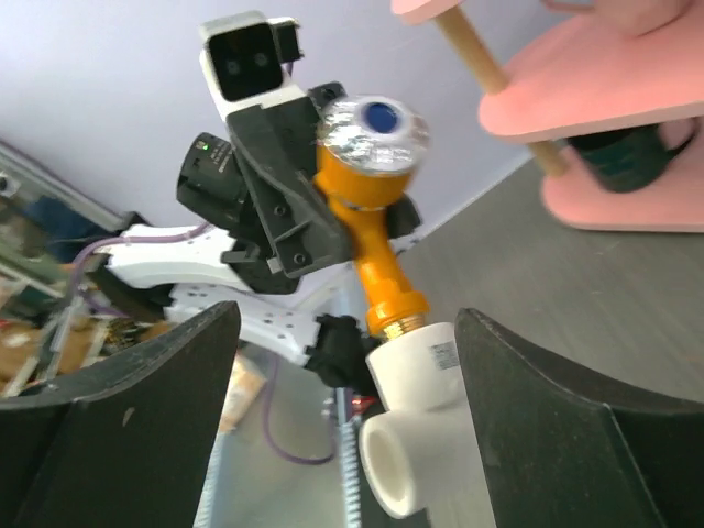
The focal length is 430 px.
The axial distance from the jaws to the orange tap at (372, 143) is 4.3 centimeters.
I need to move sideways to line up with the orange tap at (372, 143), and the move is 0.9 centimeters right.
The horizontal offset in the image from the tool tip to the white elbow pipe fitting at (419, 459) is 2.4 centimeters right.
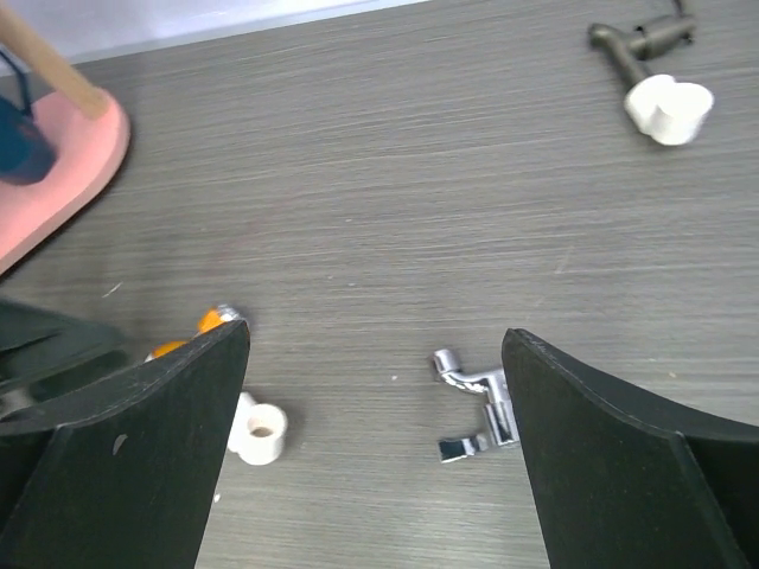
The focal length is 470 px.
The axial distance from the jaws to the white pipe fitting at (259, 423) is 6.3 centimeters.
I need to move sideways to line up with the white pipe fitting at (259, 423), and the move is 9.1 centimeters left.
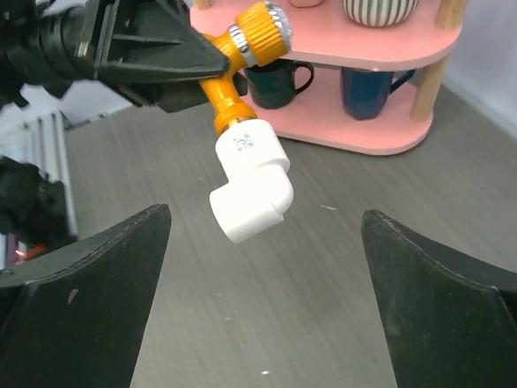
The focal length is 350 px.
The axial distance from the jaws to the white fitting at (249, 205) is 2.3 centimeters.
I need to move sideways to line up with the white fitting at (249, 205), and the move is 0.8 centimeters left.
